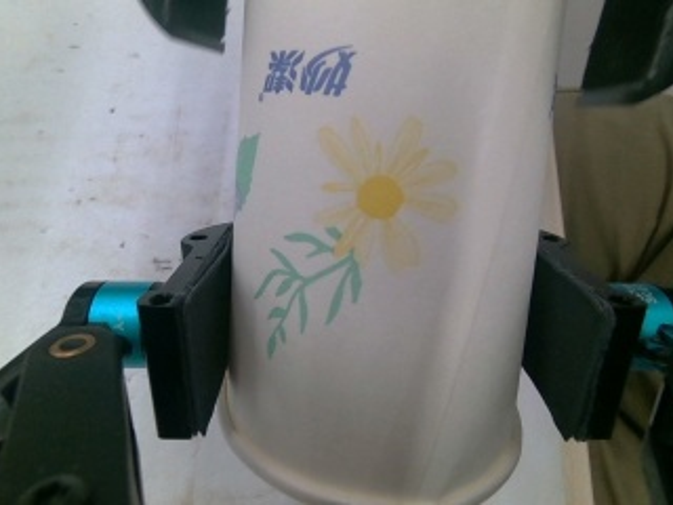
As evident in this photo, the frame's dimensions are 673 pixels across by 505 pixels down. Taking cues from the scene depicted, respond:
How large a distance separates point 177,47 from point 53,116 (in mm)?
69

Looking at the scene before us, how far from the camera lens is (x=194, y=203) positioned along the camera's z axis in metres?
0.203

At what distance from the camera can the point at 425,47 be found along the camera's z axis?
58 mm

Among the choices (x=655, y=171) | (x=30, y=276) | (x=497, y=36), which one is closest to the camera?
(x=497, y=36)

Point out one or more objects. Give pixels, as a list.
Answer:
- paper cup [388, 211]

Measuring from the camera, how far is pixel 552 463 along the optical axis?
0.563 ft

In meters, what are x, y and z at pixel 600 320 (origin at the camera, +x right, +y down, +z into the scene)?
(0.038, 0.010, 0.066)

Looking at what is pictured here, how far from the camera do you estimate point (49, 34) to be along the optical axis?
0.757 feet

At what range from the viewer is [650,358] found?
0.070 metres

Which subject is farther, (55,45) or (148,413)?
(55,45)

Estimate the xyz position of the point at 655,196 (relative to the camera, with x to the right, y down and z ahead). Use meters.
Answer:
(0.204, -0.036, 0.294)

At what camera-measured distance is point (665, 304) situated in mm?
72

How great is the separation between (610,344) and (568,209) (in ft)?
0.875

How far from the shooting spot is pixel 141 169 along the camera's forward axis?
0.208 metres

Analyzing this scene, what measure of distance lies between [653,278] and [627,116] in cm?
10.8

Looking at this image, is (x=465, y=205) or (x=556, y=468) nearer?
(x=465, y=205)

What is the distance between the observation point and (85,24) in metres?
0.232

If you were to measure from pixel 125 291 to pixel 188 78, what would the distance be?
0.589 feet
